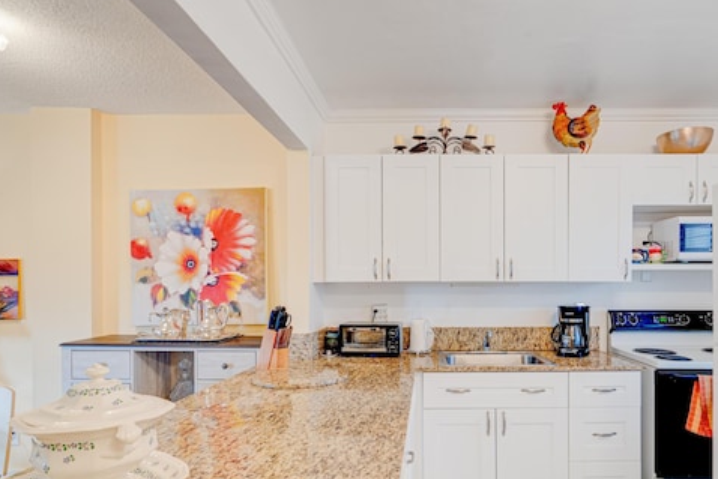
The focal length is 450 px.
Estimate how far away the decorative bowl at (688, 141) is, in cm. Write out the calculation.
Edge pixels: (656, 140), (712, 140)
True size ≈ 34.2 cm
Size in the image = 712 - 656 = 56 px
Depth = focal length · true size / size in the image = 450 · 34.2 / 56 = 274.8 cm
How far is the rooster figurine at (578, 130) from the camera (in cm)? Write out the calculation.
Edge pixels: (564, 102), (564, 147)
True size ≈ 27.6 cm
Size in the image = 147 - 102 = 45 px
Depth = focal length · true size / size in the image = 450 · 27.6 / 45 = 276.0 cm
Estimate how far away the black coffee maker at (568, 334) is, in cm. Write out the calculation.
Edge pixels: (570, 304), (570, 357)
True size ≈ 32.4 cm
Size in the image = 357 - 304 = 53 px
Depth = focal length · true size / size in the image = 450 · 32.4 / 53 = 275.1 cm
